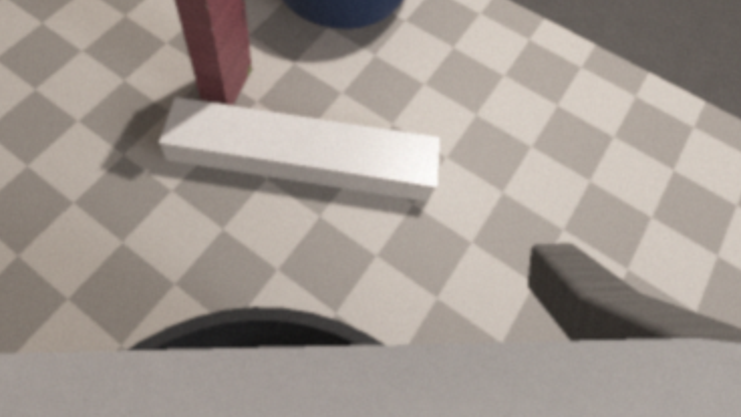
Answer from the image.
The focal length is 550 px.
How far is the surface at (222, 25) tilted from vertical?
Roughly 1°
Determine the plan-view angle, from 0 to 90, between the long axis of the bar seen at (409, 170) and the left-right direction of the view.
Roughly 7°
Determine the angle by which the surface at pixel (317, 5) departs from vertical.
Roughly 10°
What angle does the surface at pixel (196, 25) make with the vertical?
Roughly 0°
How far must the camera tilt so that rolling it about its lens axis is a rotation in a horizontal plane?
Roughly 24°
